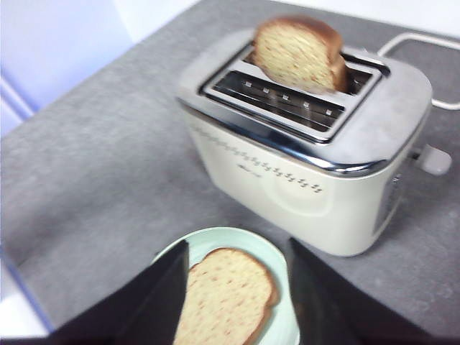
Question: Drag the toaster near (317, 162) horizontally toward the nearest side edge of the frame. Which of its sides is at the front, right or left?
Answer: right

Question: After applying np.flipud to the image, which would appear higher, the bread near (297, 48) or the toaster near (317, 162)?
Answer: the toaster

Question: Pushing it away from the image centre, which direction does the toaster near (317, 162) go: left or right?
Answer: right

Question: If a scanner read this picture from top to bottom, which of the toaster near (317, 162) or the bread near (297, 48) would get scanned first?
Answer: the bread

